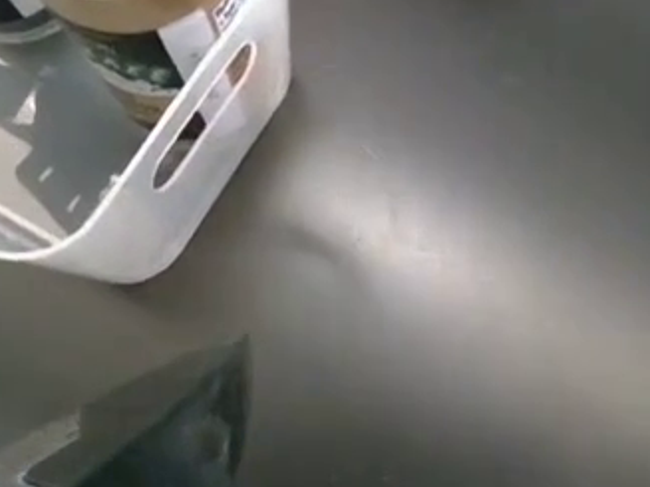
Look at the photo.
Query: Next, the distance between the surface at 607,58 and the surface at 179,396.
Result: The distance is about 26.8 centimetres.
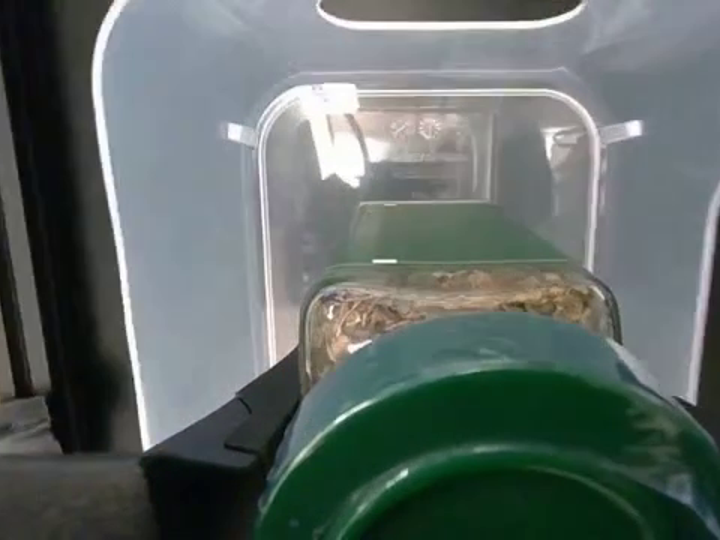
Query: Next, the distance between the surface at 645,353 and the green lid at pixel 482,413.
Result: The distance is about 17.2 centimetres.
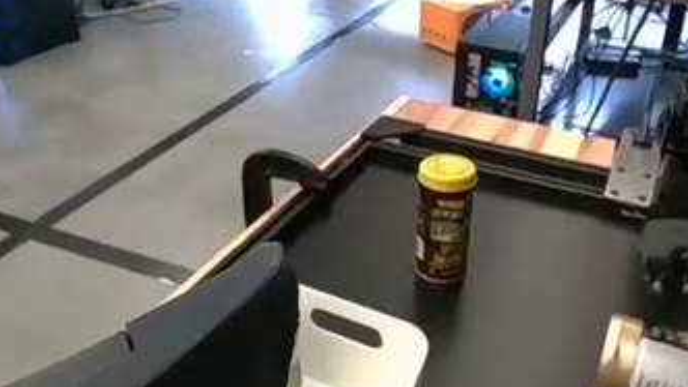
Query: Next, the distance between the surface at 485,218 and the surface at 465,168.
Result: The distance is about 15.5 centimetres.
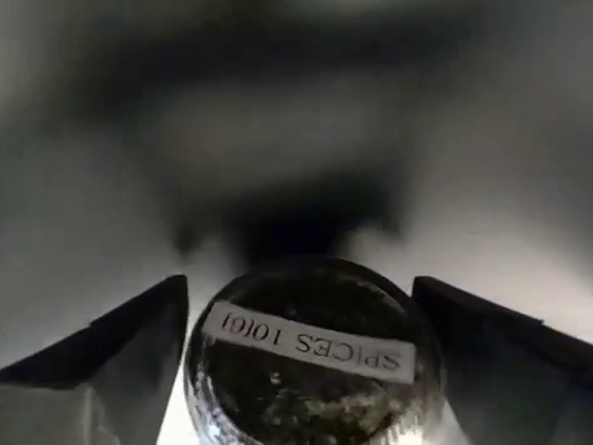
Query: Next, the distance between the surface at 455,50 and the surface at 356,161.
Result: The distance is about 3.0 centimetres.
